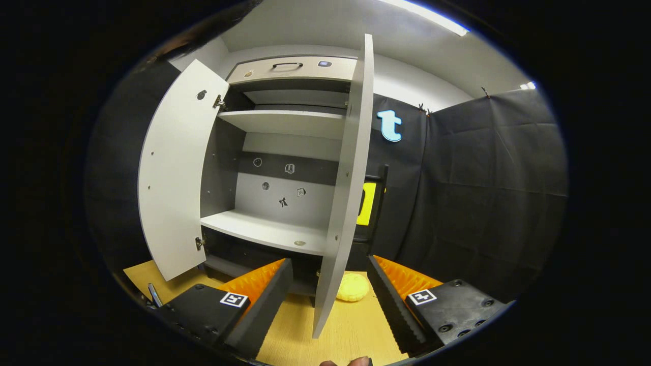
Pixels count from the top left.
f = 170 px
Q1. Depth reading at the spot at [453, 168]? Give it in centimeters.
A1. 77.8 cm

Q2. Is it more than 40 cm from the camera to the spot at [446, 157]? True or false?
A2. true

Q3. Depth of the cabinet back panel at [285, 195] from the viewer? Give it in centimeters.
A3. 72.1 cm

